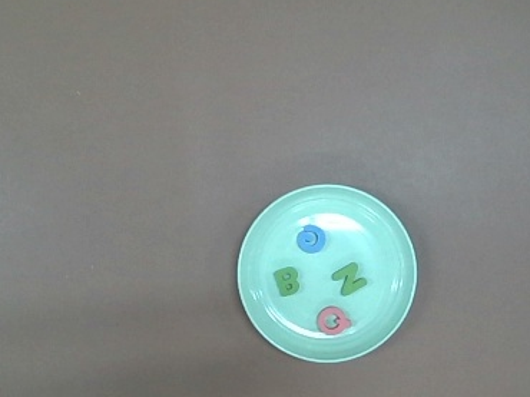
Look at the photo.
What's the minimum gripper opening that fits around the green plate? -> roughly 7.7 in
